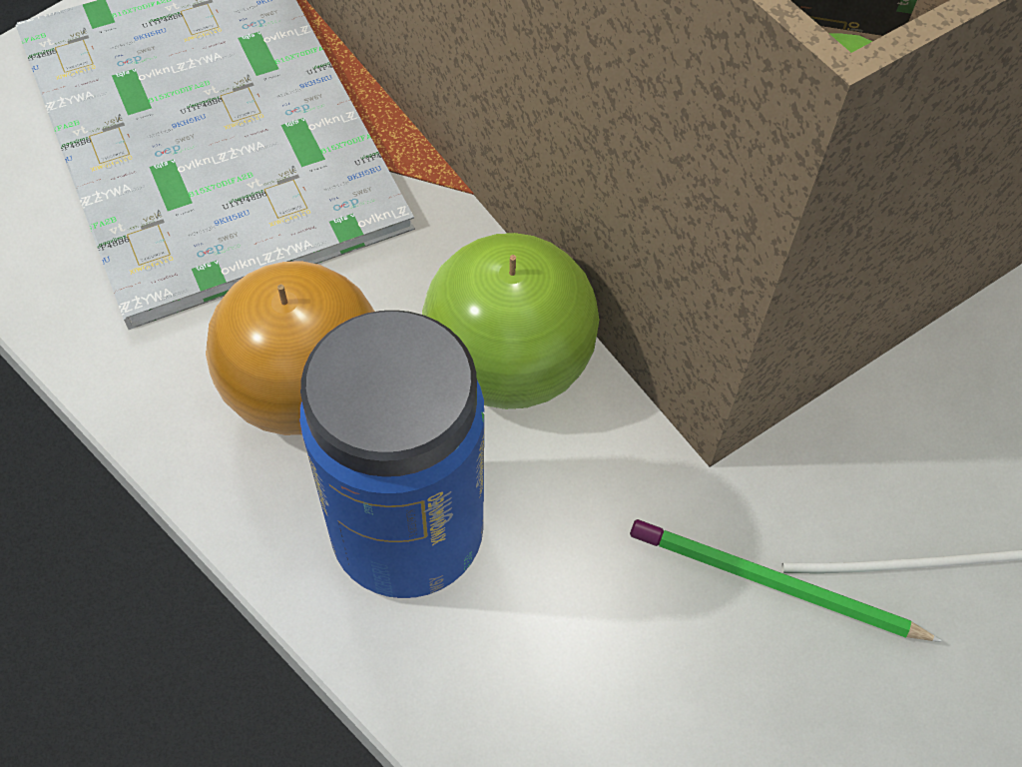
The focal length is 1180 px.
Input: Depth-wise, the pencil at (778, 581) or the book at (207, 144): which comes first?
Output: the pencil
Input: quick check: the jar at (396, 450) or point (39, 3) closer to cam?
Output: the jar at (396, 450)
Input: What's the spatial distance between the book at (207, 144) and the pencil at (778, 581)? Give it in mm. Don't use digits.
Output: three hundred thirty-six millimetres
Input: Estimate depth: point (682, 393). Give it in mm. Don't use digits.
Output: four hundred eighty-six millimetres
